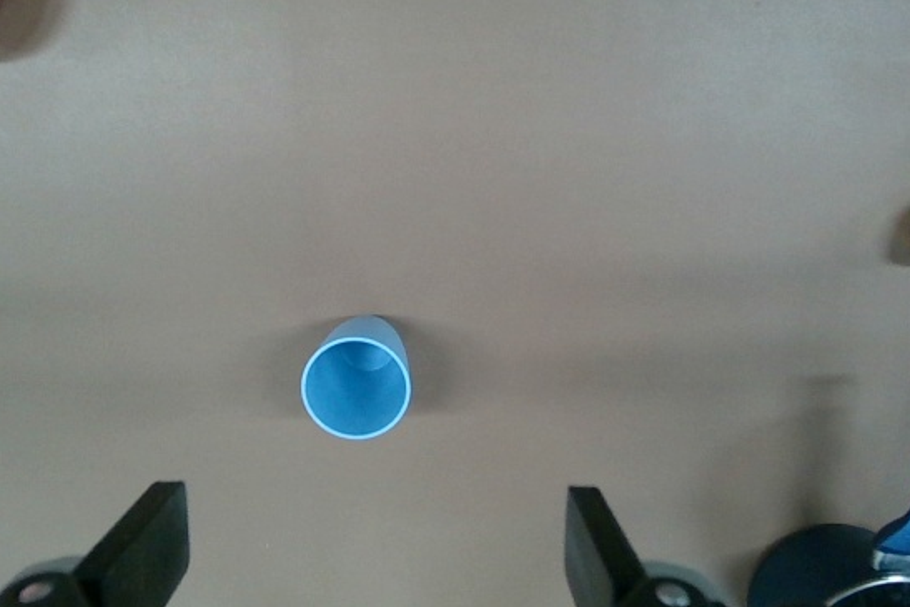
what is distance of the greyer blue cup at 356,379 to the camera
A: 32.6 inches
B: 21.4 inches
B: 21.4 inches
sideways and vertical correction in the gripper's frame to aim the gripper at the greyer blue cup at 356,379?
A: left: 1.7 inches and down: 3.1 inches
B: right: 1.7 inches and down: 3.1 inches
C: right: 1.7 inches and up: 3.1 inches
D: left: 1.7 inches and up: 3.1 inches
A: left: 1.7 inches and down: 3.1 inches
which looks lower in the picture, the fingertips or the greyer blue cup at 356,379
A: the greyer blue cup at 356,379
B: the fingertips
B: the fingertips
